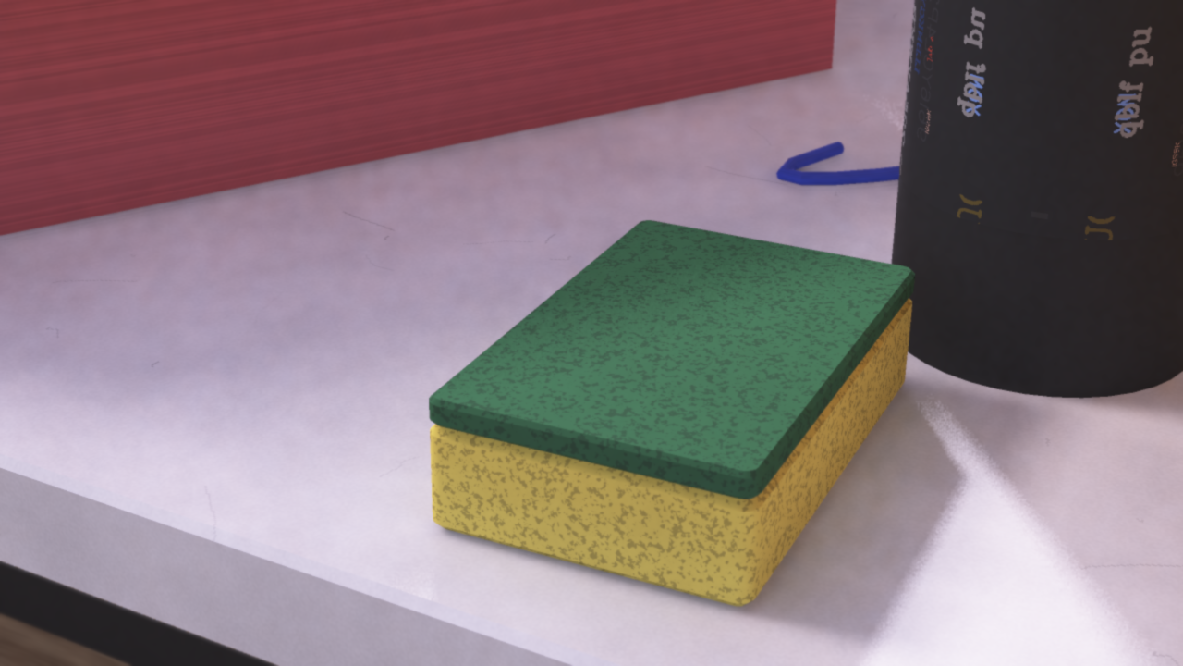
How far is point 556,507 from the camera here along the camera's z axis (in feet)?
1.14

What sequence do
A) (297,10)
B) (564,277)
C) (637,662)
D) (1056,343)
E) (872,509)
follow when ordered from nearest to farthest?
(637,662), (872,509), (1056,343), (564,277), (297,10)

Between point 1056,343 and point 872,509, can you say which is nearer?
point 872,509

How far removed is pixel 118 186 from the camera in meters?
0.51

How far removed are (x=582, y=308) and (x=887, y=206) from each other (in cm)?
16.9

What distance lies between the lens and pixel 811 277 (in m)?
0.41

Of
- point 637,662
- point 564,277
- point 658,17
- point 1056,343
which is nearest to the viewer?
point 637,662

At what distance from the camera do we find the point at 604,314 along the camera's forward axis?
387 mm

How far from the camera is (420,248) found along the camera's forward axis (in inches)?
19.57

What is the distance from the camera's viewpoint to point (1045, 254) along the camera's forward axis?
0.41 metres

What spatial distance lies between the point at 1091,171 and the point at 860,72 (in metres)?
0.26

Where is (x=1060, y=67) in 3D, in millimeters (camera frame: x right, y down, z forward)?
(102, -57, 387)

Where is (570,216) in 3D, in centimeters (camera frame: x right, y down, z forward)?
(-0.6, -3.4, 52.0)

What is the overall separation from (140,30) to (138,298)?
0.08 metres

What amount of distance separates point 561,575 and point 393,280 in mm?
149

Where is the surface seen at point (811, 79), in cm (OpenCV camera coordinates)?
(7.9, -9.1, 64.3)

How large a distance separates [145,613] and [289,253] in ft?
0.45

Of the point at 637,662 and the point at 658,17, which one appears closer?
the point at 637,662

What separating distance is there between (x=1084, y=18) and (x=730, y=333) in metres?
0.10

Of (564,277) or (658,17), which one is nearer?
(564,277)

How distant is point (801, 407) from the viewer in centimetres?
34.9

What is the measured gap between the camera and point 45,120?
49.5 cm

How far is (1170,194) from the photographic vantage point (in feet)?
1.32
